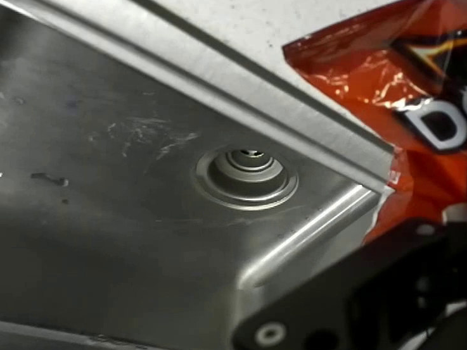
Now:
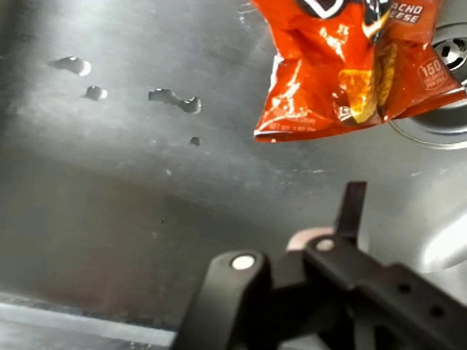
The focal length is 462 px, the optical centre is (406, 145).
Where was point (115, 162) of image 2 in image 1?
[6, 215]
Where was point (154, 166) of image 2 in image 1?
[35, 217]
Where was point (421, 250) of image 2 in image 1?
[239, 273]
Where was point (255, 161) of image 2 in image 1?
[109, 214]
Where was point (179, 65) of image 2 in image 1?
[52, 160]
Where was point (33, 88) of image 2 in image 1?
out of view
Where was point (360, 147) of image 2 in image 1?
[186, 207]
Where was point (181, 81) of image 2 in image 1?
[53, 169]
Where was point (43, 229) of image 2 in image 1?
out of view
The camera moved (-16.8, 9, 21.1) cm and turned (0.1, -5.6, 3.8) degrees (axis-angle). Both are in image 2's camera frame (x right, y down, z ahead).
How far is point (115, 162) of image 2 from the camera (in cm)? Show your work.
Match in image 1: (6, 215)
Lens distortion: small
With the camera's turn undone = (6, 215) rotated by (-0.1, 5.6, -3.8) degrees = (84, 234)
Shift in y = 234 − 162 = 72 px
Pixels from centre = 234 − 145 = 89 px
Depth = (focal length × move down − pixels from centre × move ahead) / shift = (462 × 9 − 89 × 21.1) / 72 = (4158 − 1877.9) / 72 = 2280.1 / 72 = 31.7 cm
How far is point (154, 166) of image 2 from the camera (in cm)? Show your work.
Match in image 1: (35, 217)
Lens distortion: small
With the camera's turn undone = (35, 217) rotated by (-0.1, 5.6, -3.8) degrees = (109, 234)
Shift in y = 234 − 166 = 68 px
Pixels from centre = 234 − 145 = 89 px
Depth = (focal length × move down − pixels from centre × move ahead) / shift = (462 × 9 − 89 × 21.1) / 68 = (4158 − 1877.9) / 68 = 2280.1 / 68 = 33.5 cm
